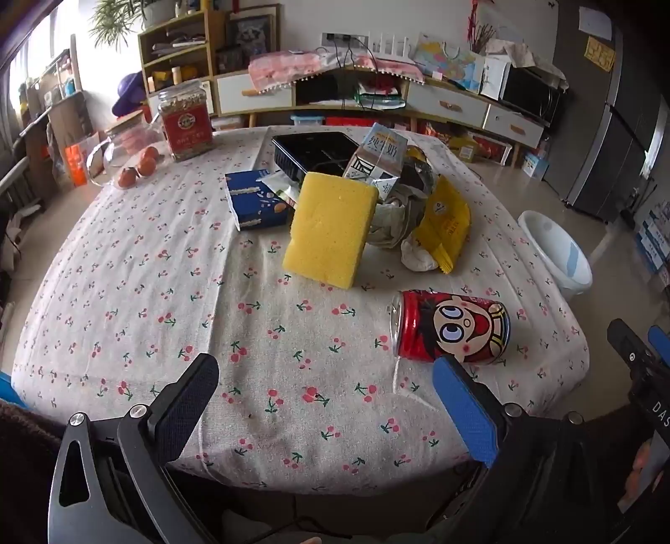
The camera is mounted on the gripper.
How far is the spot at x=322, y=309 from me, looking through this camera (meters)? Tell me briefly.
The range from the camera to the spot at x=322, y=309 is 0.204 m.
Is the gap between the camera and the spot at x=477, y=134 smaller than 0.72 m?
No
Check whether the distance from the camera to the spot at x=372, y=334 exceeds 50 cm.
No
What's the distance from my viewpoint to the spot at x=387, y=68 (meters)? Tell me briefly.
The spot at x=387, y=68 is at a depth of 0.842 m.
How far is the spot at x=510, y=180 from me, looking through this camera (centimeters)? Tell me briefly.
The spot at x=510, y=180 is at a depth of 105.1 cm.
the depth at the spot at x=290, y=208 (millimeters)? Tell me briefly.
In this image, the depth of the spot at x=290, y=208 is roughly 260 mm.
